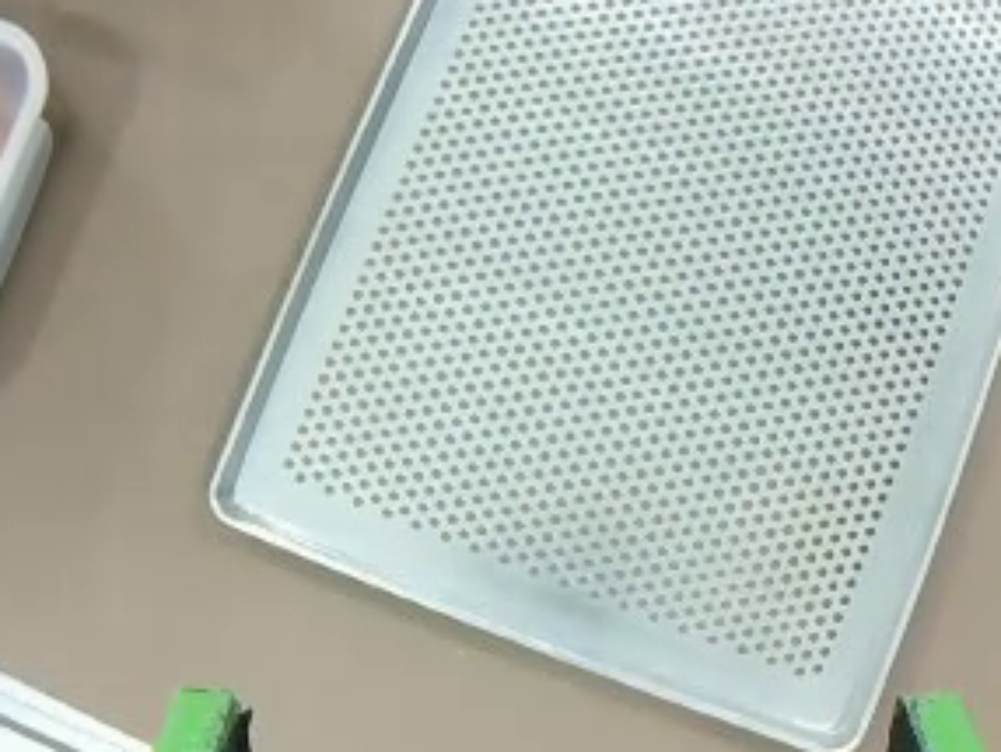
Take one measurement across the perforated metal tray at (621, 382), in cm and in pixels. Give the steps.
Real size: about 30.7 cm
Edge pixels: (365, 120), (991, 365)
Size in pixels = sqrt((991 - 365)^2 + (365 - 120)^2) = 672 px
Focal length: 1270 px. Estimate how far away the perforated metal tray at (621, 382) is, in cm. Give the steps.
Depth = focal length * real size / size in pixels = 1270 * 30.7 / 672 = 58.0 cm
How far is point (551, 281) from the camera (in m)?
0.56
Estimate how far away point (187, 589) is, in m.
0.55
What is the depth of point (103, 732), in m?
0.68
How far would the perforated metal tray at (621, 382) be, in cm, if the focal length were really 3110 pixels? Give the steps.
Depth = focal length * real size / size in pixels = 3110 * 30.7 / 672 = 142.1 cm
